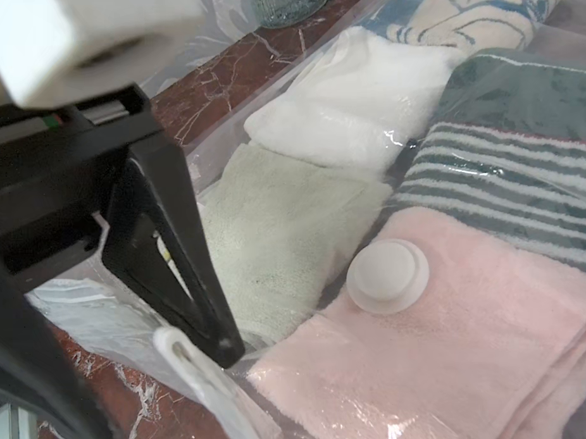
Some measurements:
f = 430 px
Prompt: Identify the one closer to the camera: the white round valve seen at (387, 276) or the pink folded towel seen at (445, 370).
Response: The pink folded towel is closer.

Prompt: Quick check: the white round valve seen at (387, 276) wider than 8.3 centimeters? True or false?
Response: False.

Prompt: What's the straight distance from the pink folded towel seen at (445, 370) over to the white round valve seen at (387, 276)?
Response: About 6.6 centimeters, straight-line.

